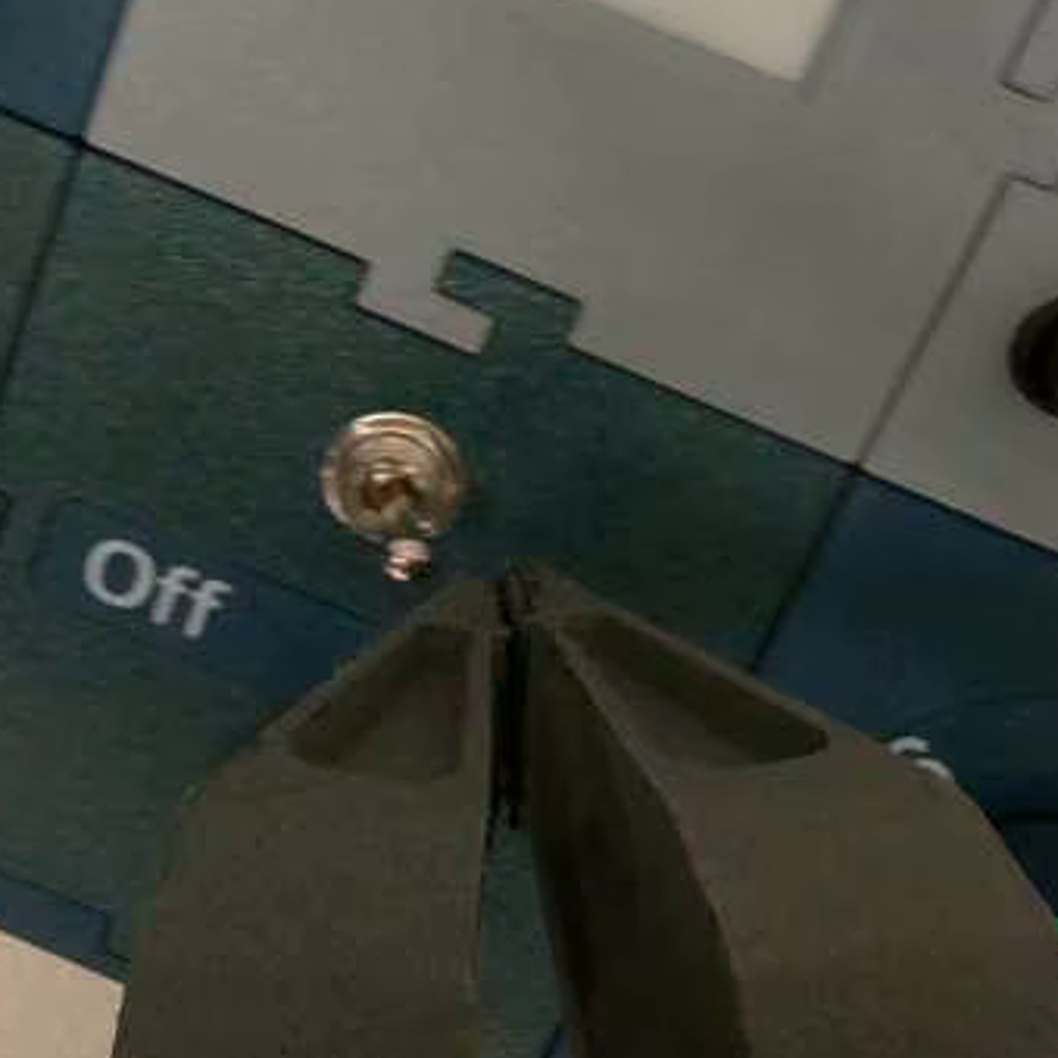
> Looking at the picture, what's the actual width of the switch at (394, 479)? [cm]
Approx. 1.8 cm
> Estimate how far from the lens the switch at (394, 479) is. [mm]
Approx. 161 mm
